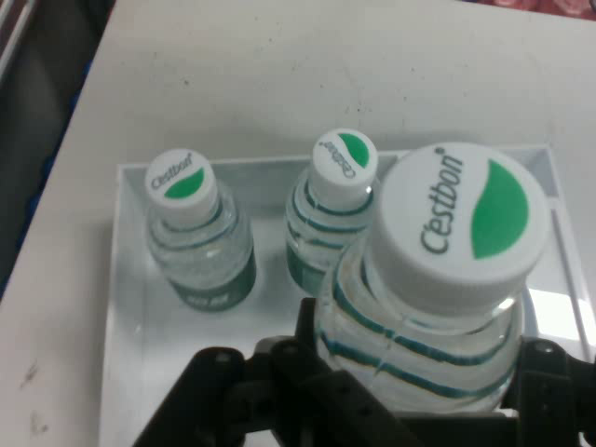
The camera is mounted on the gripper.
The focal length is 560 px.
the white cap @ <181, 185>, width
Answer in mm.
31 millimetres
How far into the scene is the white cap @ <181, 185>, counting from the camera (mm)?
265 millimetres
